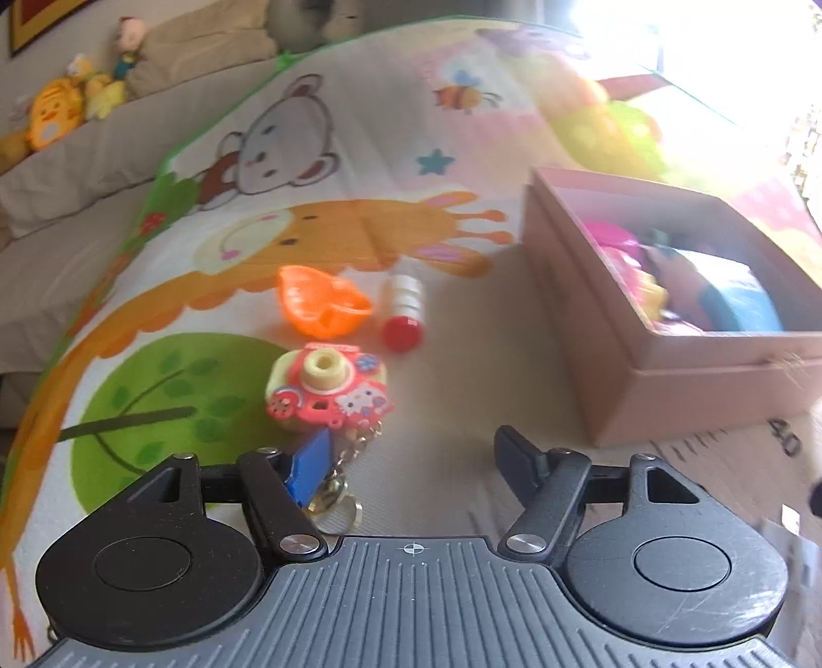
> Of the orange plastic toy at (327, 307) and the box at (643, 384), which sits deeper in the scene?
The orange plastic toy
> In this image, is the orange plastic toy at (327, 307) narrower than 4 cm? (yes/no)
No
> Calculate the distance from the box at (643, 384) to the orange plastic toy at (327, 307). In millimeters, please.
About 165 mm
